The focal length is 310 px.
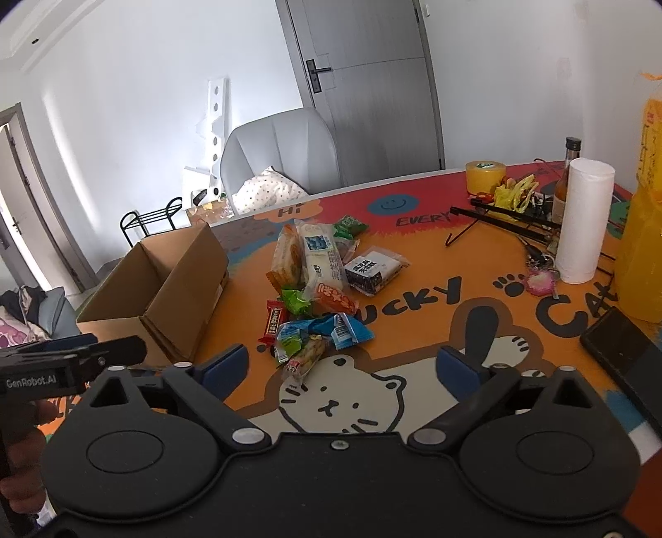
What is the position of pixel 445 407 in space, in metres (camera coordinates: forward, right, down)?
(0.239, 0.092, 0.117)

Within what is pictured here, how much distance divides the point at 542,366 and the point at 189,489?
30.1cm

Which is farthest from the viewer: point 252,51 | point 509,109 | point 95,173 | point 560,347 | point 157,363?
point 95,173

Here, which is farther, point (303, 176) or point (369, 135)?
point (369, 135)

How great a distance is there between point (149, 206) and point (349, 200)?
2.247 metres

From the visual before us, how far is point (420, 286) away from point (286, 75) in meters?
1.897

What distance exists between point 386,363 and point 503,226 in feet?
0.942

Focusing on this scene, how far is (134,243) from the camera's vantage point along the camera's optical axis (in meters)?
2.295

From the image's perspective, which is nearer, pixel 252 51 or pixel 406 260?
pixel 406 260

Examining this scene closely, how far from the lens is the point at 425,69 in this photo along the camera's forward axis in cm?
166.5

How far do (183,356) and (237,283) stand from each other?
0.558ft

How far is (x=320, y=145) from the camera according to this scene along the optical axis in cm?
108.6

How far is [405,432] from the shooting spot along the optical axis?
230 millimetres

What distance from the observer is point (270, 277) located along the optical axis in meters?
0.353

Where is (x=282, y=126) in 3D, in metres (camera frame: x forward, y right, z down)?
(1.123, -0.229, -0.589)

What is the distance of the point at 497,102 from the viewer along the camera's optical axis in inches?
39.58

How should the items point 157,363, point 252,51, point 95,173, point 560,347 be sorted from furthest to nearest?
1. point 95,173
2. point 252,51
3. point 157,363
4. point 560,347

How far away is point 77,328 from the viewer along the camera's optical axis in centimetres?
29.8

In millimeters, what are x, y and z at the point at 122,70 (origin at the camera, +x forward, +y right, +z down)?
(1468, -1604, -1491)

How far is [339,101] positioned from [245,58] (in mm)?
703

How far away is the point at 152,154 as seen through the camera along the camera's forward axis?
1.896 m

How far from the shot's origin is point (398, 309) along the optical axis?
0.348 metres

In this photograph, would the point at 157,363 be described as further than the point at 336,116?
No
